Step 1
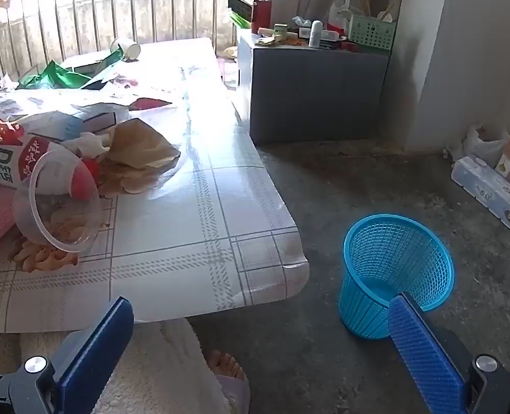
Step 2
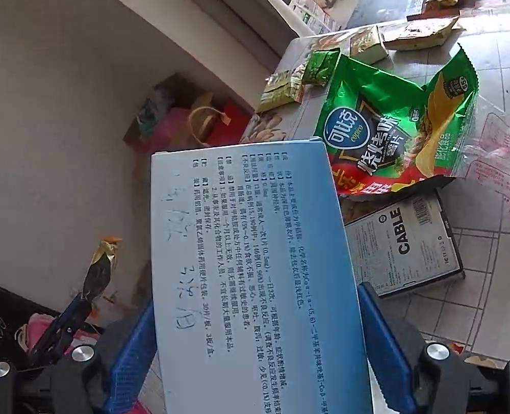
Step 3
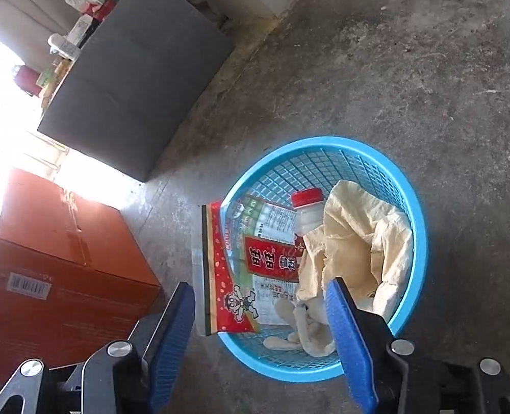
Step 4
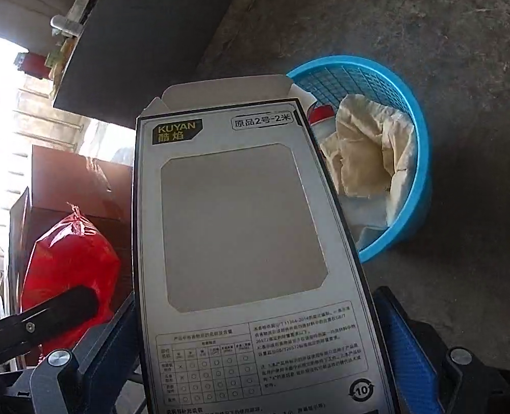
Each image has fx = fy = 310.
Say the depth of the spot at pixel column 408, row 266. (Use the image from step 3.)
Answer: Roughly 233mm.
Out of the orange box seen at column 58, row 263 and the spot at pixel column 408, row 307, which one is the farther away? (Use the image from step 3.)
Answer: Probably the orange box seen at column 58, row 263.
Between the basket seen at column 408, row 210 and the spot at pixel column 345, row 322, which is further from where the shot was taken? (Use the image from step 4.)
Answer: The basket seen at column 408, row 210, by depth.
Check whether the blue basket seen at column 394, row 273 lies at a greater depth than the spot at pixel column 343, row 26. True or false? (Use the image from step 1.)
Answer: false
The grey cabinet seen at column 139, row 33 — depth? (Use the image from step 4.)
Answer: Roughly 782mm from the viewpoint.
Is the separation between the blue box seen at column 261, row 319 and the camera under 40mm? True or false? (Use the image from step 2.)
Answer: false
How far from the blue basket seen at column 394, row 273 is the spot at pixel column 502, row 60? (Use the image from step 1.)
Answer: Looks like 1213mm.
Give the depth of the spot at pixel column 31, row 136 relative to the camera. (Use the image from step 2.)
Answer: About 1271mm from the camera.
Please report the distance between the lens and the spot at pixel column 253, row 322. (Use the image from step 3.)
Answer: Looks like 332mm.
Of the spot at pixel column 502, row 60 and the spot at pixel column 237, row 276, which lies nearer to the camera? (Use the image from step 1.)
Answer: Closer: the spot at pixel column 237, row 276
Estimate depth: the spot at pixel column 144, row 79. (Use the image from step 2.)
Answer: It's 1405mm away.
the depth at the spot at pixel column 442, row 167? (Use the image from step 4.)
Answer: Around 422mm.
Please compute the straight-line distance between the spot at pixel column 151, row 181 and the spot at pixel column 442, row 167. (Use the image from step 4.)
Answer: About 453mm, straight-line.
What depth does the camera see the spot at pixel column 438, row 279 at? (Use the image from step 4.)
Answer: Looks like 402mm.
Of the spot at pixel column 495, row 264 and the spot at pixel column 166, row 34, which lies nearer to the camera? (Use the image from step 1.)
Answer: The closer one is the spot at pixel column 495, row 264.
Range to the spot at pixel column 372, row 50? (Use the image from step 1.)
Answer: I'd say 1080mm.
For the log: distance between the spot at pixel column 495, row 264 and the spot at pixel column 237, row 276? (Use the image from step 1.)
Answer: 1045mm
